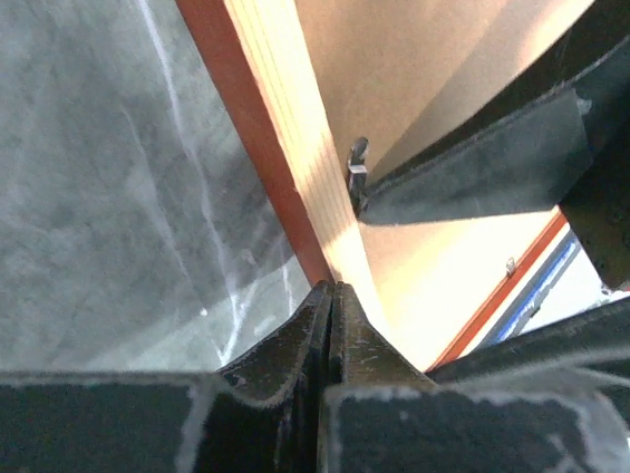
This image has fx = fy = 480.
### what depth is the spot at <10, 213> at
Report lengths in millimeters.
93 millimeters or so.

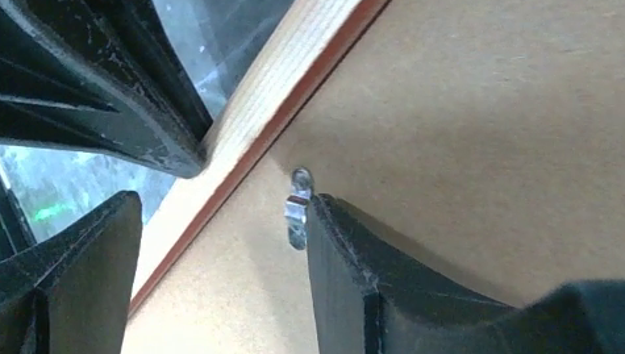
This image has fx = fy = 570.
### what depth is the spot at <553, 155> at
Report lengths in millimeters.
112 millimeters or so.

